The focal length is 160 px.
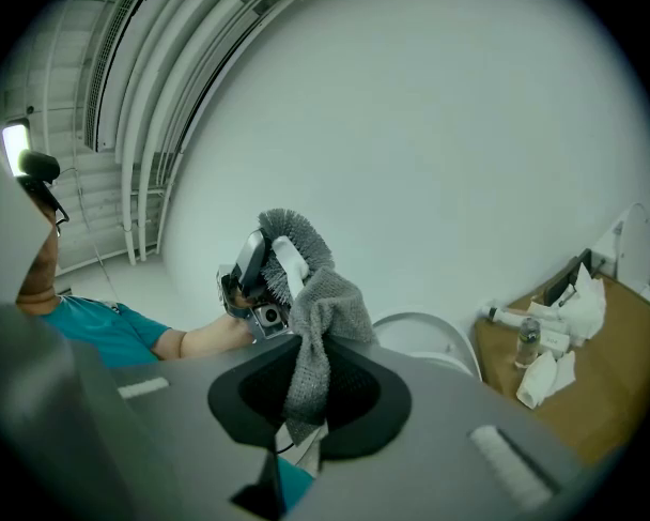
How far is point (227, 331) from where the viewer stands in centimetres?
25.6

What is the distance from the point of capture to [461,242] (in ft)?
1.516

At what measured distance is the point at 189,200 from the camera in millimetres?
1066

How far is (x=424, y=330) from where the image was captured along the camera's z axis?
0.374 meters

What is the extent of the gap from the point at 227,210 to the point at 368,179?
0.873 m

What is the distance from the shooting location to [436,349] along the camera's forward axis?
1.185 ft

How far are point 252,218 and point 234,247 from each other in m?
0.271

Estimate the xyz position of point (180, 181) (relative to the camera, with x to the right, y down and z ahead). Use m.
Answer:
(-1.310, -0.708, 1.059)

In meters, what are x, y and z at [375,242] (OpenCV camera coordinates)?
(0.193, -0.068, 0.598)

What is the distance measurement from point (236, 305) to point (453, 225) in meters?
0.645

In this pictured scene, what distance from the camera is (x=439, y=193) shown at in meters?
0.456

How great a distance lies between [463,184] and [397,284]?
1.400 feet

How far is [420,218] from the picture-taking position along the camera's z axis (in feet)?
1.662

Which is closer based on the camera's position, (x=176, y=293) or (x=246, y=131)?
(x=246, y=131)

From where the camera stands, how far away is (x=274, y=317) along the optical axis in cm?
22.7

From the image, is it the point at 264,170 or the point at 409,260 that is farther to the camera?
the point at 264,170
